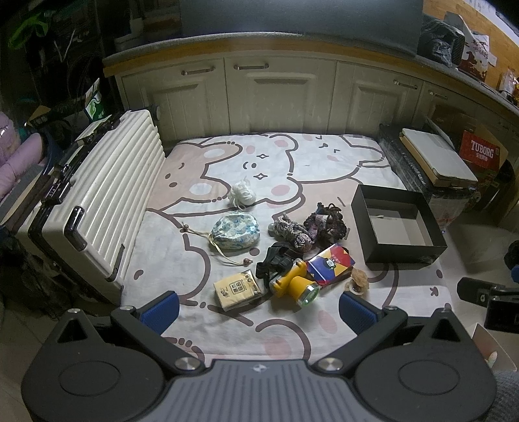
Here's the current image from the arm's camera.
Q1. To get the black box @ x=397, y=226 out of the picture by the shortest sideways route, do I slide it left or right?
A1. Right.

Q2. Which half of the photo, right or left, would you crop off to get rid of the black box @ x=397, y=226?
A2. Right.

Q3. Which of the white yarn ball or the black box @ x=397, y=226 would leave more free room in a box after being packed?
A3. The white yarn ball.

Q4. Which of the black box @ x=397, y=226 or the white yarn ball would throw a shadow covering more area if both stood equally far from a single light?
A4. The black box.

